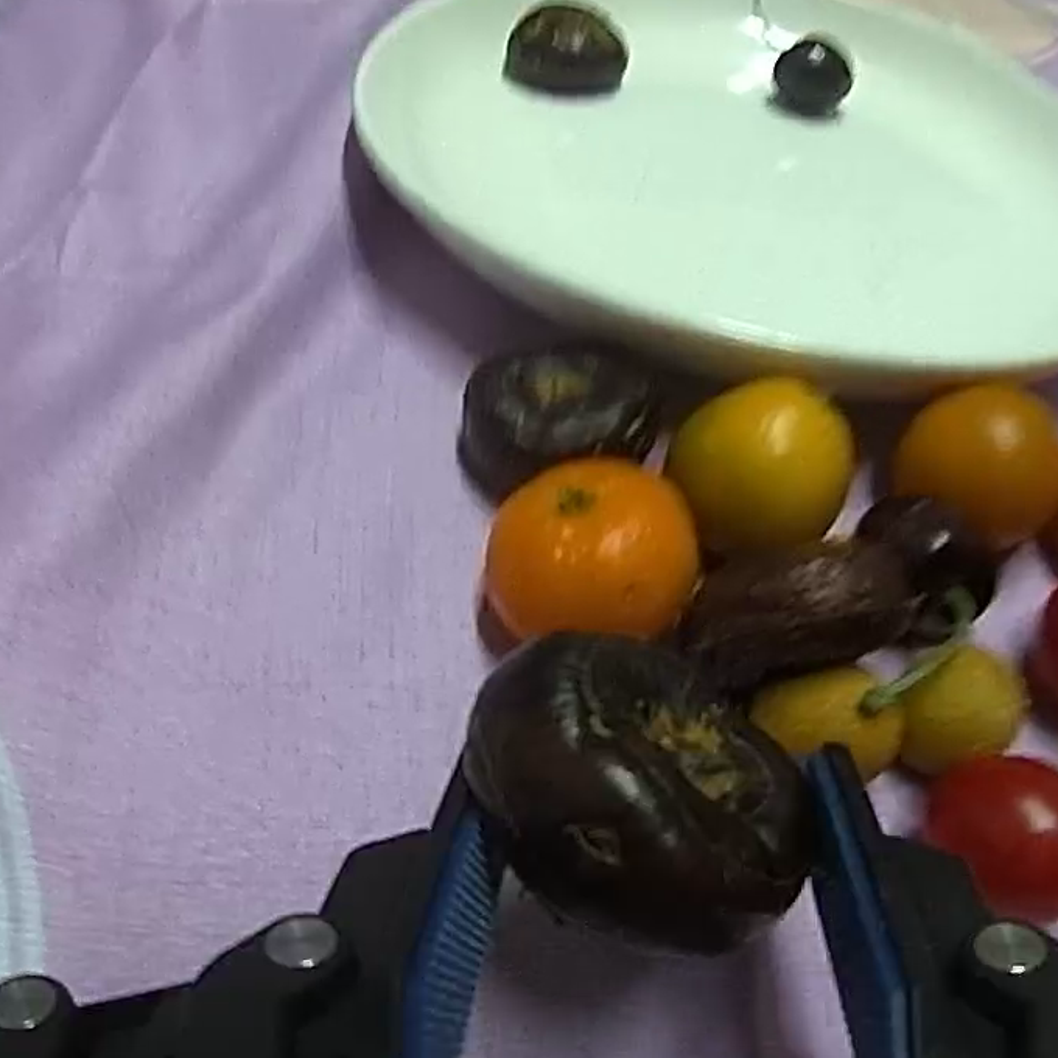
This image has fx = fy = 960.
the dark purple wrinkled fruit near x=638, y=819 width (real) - 1.6 inches
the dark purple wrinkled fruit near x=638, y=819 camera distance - 3.8 inches
